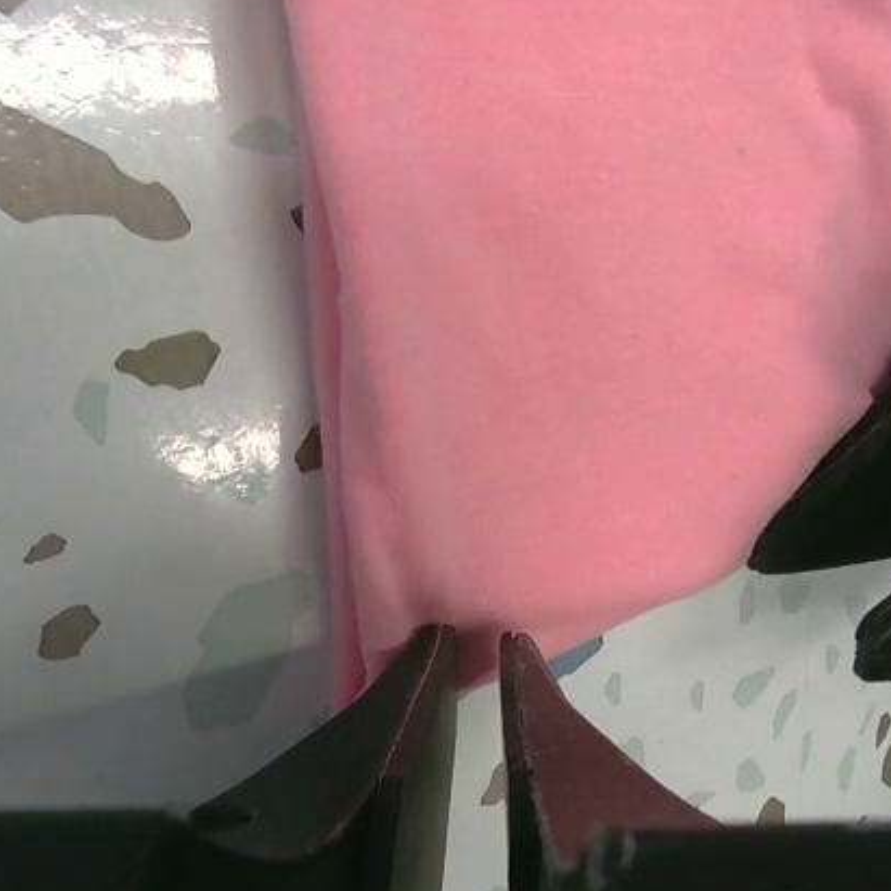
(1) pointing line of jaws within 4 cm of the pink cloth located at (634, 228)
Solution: no
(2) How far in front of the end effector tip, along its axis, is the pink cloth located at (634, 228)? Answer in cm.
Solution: 5.9 cm
